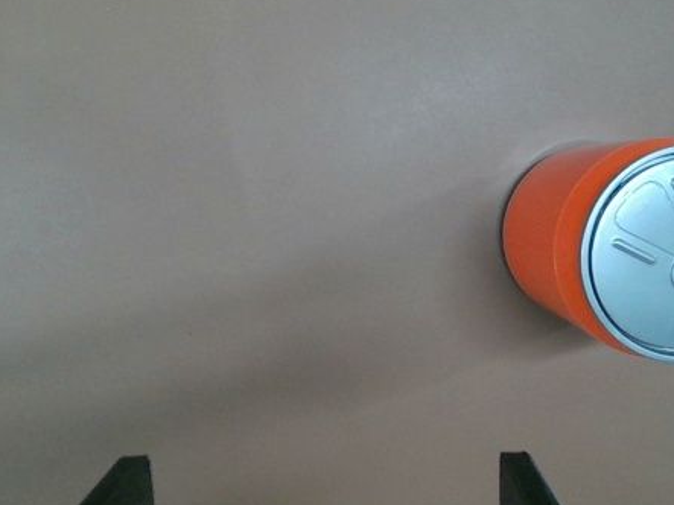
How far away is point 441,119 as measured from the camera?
611 mm

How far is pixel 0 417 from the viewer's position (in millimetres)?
669

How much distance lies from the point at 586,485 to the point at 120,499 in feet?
2.17

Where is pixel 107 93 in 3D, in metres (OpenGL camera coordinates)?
(-0.238, 0.165, -0.618)

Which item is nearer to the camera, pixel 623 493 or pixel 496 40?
pixel 496 40

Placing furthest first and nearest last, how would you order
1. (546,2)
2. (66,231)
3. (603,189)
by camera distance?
(66,231) > (546,2) > (603,189)

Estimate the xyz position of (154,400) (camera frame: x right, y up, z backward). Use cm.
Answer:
(-20.2, -16.4, -66.2)

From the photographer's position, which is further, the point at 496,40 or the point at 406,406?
the point at 406,406

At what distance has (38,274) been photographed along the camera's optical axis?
2.121 feet

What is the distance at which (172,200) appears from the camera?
2.072ft

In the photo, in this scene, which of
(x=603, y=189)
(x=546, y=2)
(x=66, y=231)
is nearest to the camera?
(x=603, y=189)

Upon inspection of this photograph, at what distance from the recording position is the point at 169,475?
26.52 inches

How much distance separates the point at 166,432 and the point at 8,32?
454 millimetres

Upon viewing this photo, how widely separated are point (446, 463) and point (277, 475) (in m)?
0.19

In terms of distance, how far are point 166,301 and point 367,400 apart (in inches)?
9.65

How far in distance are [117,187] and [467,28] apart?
402 mm

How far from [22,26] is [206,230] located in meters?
0.28

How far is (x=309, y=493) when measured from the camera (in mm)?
673

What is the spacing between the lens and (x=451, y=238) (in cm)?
62.8

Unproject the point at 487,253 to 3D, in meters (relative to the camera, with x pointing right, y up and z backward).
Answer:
(0.163, -0.001, -0.629)

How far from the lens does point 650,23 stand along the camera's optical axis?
0.59 metres

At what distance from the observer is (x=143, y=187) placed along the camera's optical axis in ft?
2.07

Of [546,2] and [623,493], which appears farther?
[623,493]
